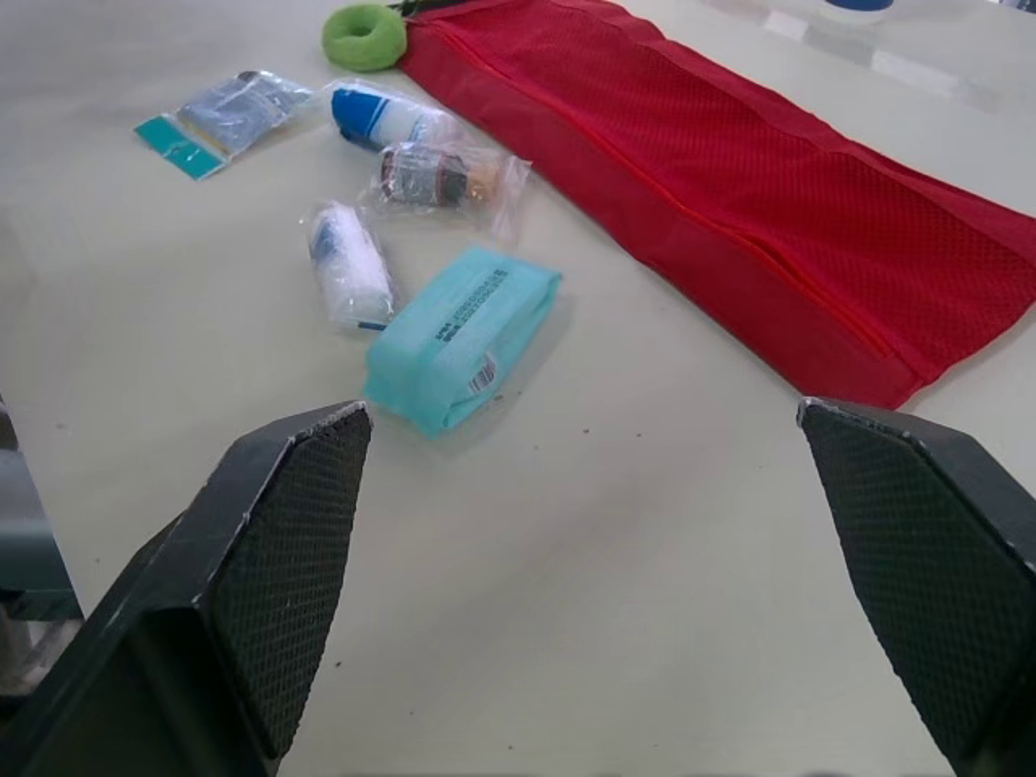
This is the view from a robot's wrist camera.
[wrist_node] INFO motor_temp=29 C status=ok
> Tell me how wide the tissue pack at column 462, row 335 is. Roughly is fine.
5 cm
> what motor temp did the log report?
29 C
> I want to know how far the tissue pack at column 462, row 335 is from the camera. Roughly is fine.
25 cm
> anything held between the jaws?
no, nothing
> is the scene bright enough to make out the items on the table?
yes, well lit
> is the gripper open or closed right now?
open
